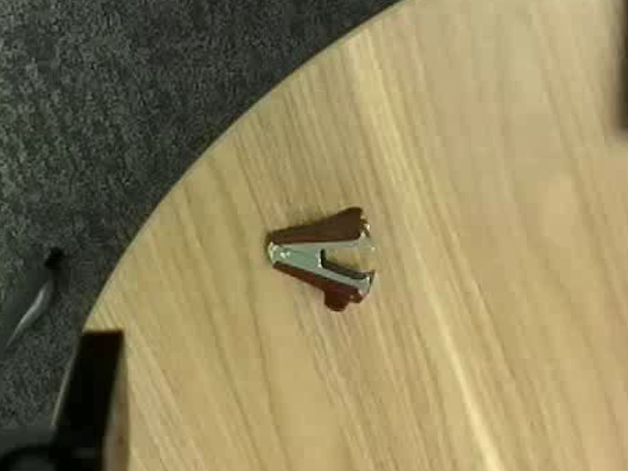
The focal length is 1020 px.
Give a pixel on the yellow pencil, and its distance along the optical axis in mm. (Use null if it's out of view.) null
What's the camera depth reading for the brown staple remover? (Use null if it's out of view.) 567 millimetres
